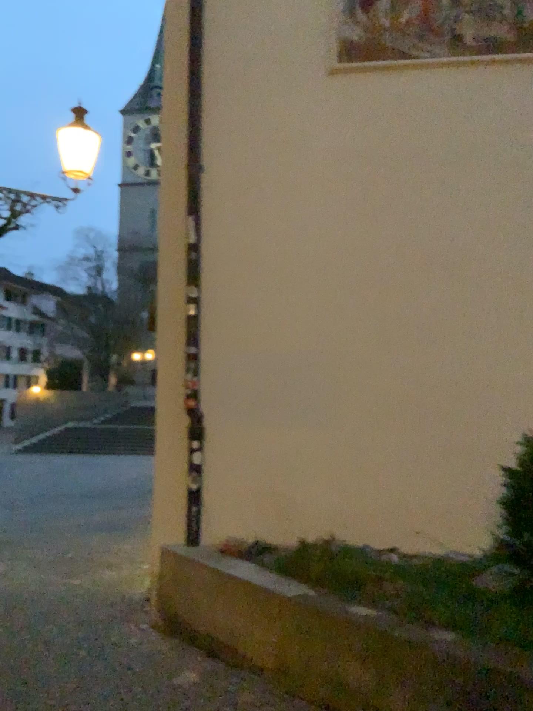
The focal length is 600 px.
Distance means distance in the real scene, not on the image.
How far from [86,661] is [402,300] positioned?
3.27 metres

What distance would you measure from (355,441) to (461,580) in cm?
139

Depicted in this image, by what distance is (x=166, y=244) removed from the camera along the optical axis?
15.1ft

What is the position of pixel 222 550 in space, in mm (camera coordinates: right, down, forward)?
(-319, 1488, 4383)

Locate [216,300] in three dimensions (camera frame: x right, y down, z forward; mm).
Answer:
(-379, -370, 4613)

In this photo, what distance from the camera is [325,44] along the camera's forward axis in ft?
15.2

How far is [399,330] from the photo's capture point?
14.5 ft

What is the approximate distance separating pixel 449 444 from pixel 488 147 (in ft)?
7.28

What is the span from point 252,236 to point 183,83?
1.28 m

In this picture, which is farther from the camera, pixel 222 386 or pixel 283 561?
pixel 222 386

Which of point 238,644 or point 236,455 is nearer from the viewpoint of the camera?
point 238,644

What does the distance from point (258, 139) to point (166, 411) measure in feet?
7.31

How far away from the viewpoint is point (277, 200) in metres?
4.62

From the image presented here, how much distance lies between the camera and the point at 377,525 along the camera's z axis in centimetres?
433

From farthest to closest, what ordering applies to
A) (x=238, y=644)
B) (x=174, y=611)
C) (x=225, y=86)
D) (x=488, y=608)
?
1. (x=225, y=86)
2. (x=174, y=611)
3. (x=238, y=644)
4. (x=488, y=608)

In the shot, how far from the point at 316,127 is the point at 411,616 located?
3.48m

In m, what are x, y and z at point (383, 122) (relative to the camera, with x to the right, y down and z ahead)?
(0.90, -1.73, 4.55)

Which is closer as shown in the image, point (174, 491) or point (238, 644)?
point (238, 644)

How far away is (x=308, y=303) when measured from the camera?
4.53 m

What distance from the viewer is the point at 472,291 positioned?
14.3ft

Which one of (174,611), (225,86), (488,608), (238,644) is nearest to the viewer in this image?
(488,608)

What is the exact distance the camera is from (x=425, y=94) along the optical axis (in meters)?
4.52

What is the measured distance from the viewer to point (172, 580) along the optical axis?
4297mm
